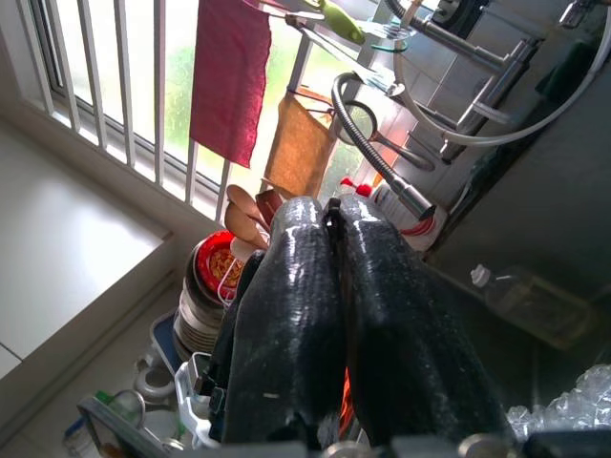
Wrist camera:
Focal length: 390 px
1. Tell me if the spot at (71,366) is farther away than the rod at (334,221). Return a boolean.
true
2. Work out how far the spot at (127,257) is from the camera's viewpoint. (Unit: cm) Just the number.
101.6
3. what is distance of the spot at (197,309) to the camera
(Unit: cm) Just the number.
86.3
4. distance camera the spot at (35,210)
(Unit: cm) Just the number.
102.6
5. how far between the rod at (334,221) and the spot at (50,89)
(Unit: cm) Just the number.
132.0
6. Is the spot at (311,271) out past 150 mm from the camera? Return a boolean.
false
